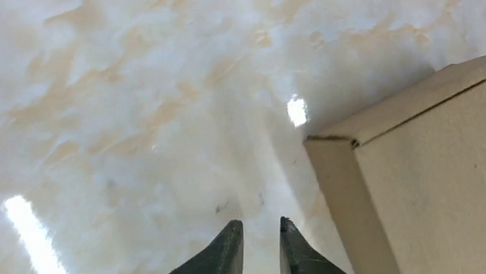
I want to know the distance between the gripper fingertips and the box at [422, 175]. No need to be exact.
Approx. 7 cm
